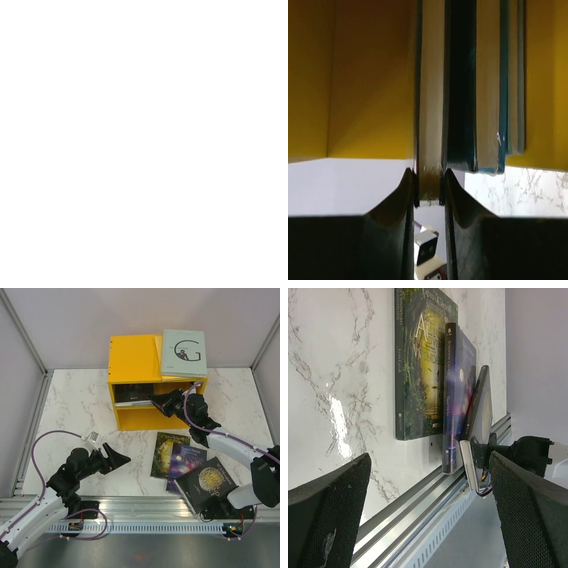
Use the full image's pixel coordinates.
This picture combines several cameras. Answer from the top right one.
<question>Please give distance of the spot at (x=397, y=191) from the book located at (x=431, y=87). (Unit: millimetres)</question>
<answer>Somewhere around 56 mm.</answer>
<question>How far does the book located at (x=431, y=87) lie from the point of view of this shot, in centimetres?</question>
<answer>Estimated at 12.2 cm.</answer>
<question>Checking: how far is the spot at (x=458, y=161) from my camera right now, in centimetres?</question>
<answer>About 14.1 cm.</answer>
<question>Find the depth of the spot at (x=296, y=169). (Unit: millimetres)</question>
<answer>Close to 683 mm.</answer>
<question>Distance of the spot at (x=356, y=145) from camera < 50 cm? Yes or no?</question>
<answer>Yes</answer>
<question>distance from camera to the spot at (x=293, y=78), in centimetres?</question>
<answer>Roughly 16.6 cm from the viewpoint.</answer>
